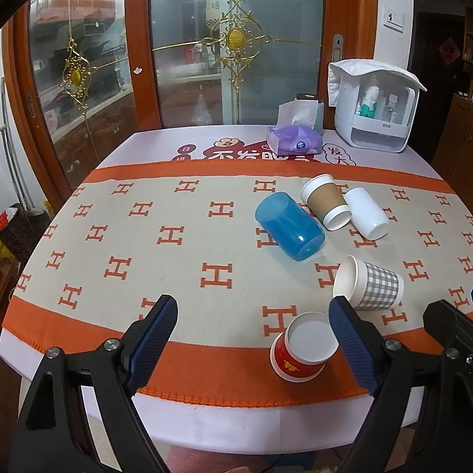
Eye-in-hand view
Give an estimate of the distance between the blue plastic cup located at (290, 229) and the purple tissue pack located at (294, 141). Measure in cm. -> I'd say 34.7 centimeters.
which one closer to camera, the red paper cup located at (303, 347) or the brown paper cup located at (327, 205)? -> The red paper cup.
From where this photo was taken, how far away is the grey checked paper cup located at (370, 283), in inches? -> 10.1 inches, roughly.
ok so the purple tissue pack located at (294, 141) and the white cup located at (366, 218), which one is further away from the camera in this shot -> The purple tissue pack.
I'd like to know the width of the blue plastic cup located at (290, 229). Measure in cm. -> Just about 6.7 centimeters.
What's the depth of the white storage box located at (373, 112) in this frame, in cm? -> Roughly 59.2 centimeters from the viewpoint.
